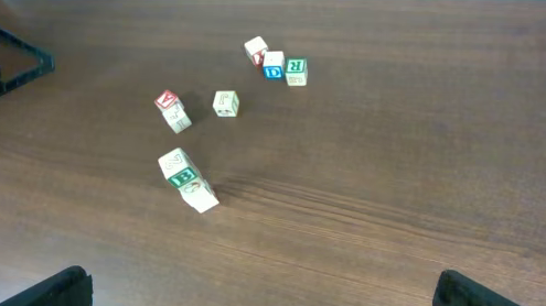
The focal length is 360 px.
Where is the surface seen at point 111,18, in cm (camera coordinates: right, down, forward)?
(-34.8, -29.2, 76.0)

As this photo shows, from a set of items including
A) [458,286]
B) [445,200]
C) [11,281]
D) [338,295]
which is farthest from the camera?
[11,281]

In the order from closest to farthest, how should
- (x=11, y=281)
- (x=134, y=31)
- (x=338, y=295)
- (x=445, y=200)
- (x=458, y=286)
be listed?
(x=458, y=286)
(x=338, y=295)
(x=445, y=200)
(x=11, y=281)
(x=134, y=31)

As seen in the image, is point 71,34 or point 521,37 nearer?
point 521,37

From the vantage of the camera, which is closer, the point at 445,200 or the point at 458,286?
the point at 458,286

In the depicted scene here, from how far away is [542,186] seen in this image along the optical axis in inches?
17.32

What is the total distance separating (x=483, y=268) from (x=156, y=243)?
41.0 cm

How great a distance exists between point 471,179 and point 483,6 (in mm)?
317

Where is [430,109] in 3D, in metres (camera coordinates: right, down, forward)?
(0.224, -0.062, 0.517)

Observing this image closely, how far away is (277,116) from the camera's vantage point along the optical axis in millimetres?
559

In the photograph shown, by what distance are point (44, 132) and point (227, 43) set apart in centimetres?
37.1

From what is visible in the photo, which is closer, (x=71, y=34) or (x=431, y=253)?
(x=431, y=253)

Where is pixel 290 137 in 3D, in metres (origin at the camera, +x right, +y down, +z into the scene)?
(0.026, -0.024, 0.536)

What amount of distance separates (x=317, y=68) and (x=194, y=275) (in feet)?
1.210

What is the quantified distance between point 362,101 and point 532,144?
8.77 inches

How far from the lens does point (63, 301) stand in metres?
0.080

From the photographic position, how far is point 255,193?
503 millimetres

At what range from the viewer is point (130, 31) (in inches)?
28.64

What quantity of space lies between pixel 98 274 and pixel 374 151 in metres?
0.419

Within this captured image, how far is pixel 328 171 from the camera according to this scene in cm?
49.9

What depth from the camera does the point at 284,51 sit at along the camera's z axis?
2.044 feet

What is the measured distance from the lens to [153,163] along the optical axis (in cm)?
55.8

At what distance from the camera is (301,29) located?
0.640 m
